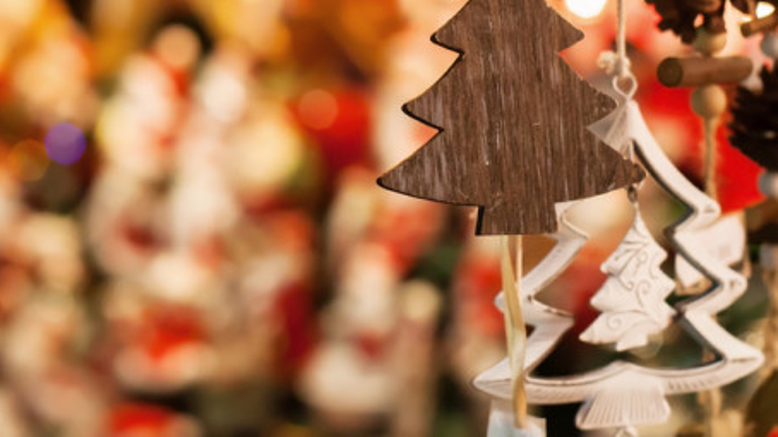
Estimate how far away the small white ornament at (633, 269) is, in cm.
92.6
